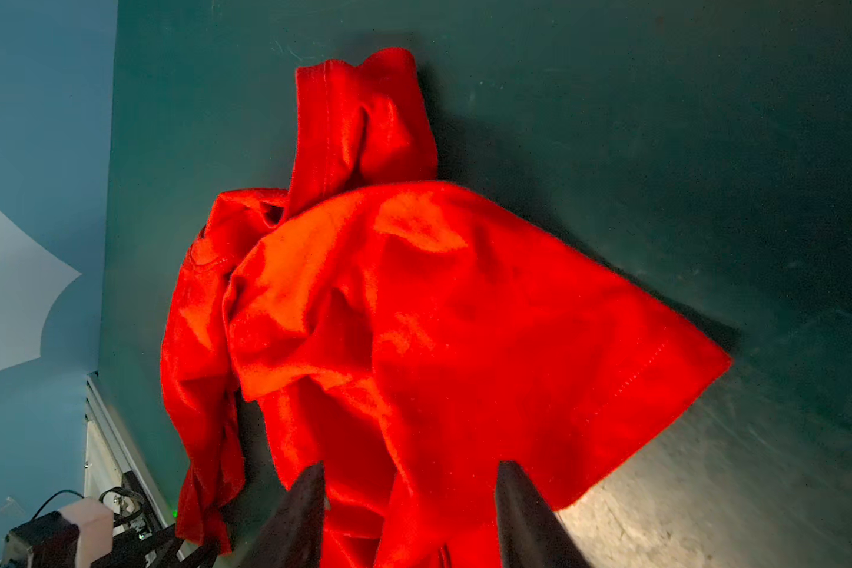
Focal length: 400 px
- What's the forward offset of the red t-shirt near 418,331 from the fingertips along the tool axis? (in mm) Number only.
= 75
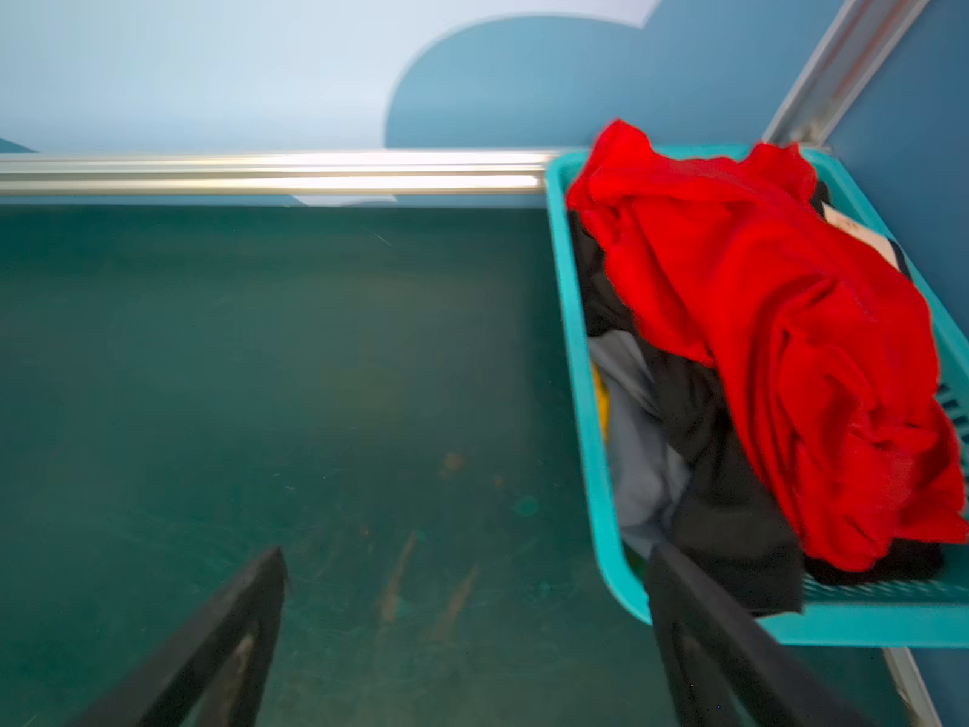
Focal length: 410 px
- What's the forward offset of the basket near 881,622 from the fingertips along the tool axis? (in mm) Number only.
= 57
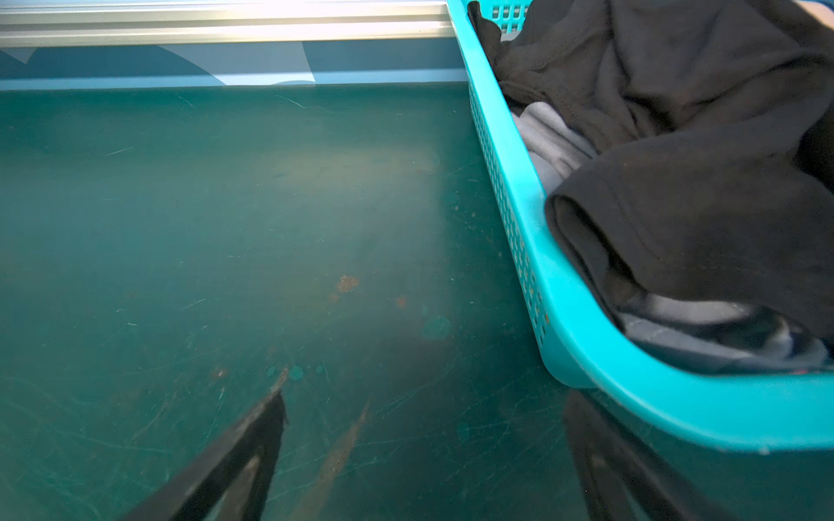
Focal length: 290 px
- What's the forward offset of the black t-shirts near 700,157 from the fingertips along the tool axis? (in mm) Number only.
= 46
